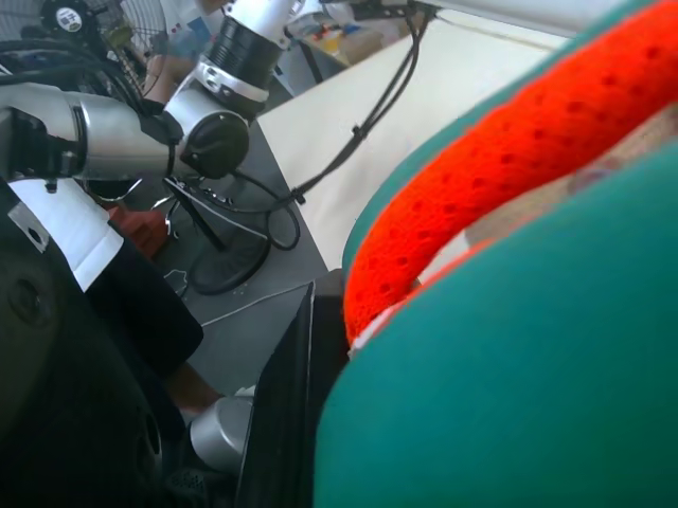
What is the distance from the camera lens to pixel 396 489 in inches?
2.05

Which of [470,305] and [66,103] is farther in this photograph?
[66,103]

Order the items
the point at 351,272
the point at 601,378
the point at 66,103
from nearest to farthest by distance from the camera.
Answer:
the point at 601,378 → the point at 351,272 → the point at 66,103

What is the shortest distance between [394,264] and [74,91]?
0.334 m

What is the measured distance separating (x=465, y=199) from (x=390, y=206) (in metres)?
0.011

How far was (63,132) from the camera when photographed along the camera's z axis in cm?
28.4

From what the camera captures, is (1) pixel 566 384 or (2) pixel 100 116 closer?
(1) pixel 566 384

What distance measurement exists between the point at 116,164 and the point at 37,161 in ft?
0.168

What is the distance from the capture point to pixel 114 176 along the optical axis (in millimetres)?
324

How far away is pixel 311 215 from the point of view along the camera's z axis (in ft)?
1.550

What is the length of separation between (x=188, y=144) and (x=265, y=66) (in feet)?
0.305

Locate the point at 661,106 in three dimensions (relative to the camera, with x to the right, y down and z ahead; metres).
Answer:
(0.046, -0.021, 0.057)

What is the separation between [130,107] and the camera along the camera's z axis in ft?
1.055

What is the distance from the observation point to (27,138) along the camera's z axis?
0.874ft

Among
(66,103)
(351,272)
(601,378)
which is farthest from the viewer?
(66,103)

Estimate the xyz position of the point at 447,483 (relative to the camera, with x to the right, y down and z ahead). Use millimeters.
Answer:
(14, 28, 50)

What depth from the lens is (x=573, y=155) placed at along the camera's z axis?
0.192ft

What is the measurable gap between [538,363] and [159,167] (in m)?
0.344

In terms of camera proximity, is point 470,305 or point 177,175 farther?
point 177,175

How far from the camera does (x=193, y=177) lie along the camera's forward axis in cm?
36.5

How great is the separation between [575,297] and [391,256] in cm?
2.6

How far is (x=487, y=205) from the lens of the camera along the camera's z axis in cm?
6.1

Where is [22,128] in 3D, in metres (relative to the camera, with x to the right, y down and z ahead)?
(-0.198, -0.080, 0.264)
